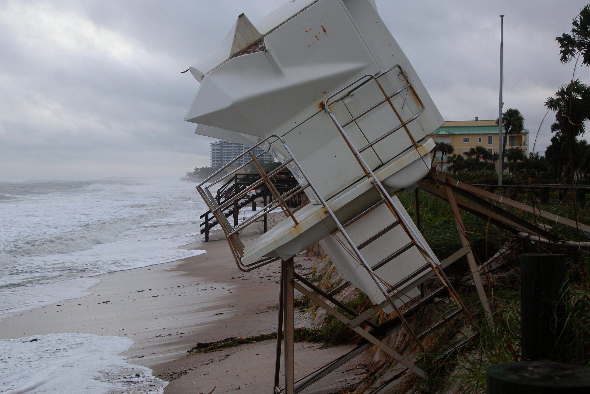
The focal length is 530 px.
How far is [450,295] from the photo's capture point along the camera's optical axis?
16.6ft

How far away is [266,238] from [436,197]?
22.9 feet

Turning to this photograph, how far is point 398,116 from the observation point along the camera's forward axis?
14.3ft

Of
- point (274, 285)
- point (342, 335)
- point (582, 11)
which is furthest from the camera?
point (582, 11)

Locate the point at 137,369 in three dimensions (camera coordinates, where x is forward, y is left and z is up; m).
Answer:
(7.49, 2.30, -2.51)

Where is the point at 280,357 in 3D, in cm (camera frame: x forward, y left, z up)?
(544, 15, -167)

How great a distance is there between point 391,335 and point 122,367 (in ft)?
13.2

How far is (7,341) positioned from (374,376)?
277 inches

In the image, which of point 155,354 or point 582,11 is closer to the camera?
point 155,354

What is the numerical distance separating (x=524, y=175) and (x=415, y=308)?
2.80 meters

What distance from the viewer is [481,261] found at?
625 centimetres

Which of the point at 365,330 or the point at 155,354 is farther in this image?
the point at 155,354

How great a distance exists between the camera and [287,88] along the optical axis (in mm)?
4358

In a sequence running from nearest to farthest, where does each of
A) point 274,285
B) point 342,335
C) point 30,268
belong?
1. point 342,335
2. point 274,285
3. point 30,268

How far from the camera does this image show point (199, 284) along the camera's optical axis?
581 inches

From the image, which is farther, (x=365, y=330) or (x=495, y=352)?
(x=365, y=330)

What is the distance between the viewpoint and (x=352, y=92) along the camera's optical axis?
447 cm

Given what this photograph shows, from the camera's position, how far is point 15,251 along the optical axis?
20548mm

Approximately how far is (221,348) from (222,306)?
3.37 m

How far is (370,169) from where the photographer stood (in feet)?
14.5

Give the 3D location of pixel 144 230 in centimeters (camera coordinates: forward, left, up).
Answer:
(3174, 921, -202)

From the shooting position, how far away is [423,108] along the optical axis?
15.2ft

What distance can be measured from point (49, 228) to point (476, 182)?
2211 centimetres
